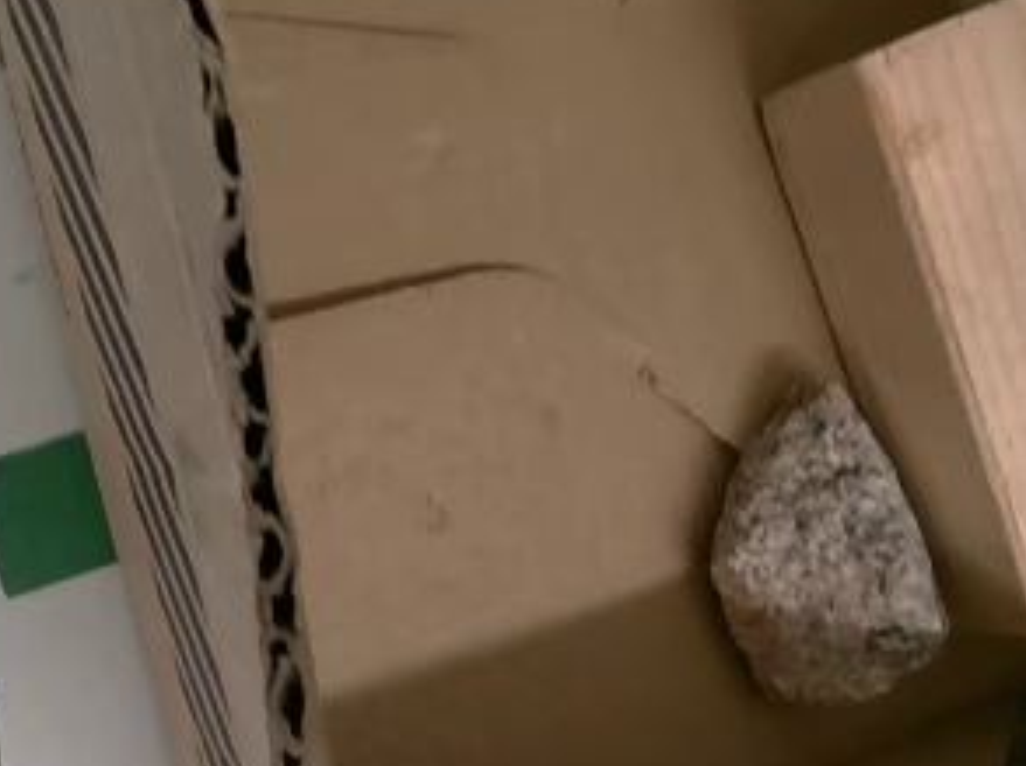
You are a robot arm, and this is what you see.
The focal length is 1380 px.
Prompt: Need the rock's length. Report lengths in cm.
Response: around 6.1 cm

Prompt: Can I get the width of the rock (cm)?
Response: around 4.2 cm

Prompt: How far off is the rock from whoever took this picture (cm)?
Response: around 28.3 cm

